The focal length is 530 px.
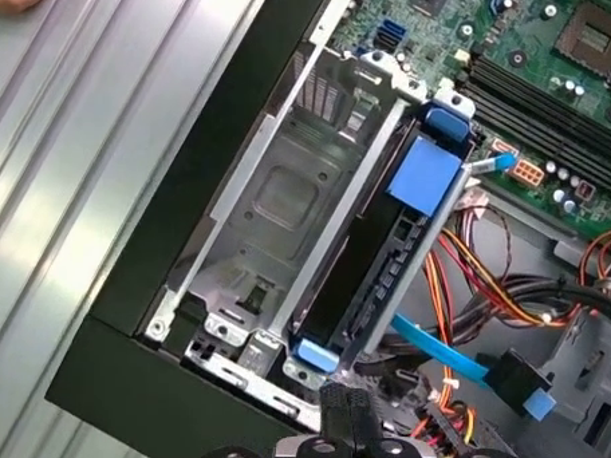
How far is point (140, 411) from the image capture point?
199mm

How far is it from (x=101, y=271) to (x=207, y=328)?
0.19 meters

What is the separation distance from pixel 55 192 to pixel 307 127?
182 mm

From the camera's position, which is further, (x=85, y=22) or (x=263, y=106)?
(x=85, y=22)

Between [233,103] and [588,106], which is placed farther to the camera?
[588,106]

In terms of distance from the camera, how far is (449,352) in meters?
0.26

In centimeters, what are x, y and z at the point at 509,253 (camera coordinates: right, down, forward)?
(14.2, 1.7, 36.7)

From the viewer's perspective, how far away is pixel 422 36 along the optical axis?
1.154 ft

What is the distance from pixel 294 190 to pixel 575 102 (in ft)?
0.66

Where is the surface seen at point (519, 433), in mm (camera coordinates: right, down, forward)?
(147, 141, 368)

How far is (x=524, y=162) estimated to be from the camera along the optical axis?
34.3 centimetres

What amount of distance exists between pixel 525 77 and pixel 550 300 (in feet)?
0.49

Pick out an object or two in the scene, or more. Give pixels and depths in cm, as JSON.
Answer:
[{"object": "disk", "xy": [374, 271], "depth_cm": 21.7}, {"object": "bare metal tray", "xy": [283, 194], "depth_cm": 36.9}]

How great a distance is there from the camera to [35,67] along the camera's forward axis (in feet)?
1.20

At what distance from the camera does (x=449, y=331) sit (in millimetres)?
296

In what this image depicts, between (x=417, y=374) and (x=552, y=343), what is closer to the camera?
(x=417, y=374)

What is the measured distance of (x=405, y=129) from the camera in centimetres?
21.6

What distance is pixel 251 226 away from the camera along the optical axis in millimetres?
368
